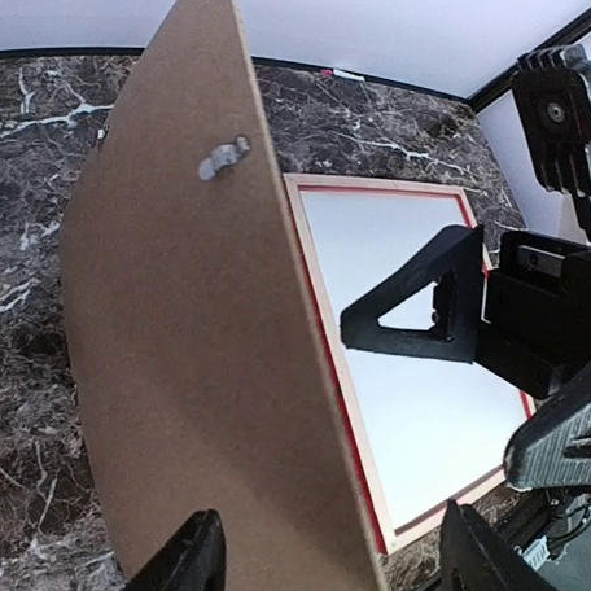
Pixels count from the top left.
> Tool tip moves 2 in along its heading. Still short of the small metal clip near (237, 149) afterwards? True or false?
True.
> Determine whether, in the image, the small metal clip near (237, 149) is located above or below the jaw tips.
Above.
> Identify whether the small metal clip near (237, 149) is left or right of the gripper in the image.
Left.
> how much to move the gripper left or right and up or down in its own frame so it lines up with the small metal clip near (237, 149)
Left by 1.2 in / up by 2.9 in.
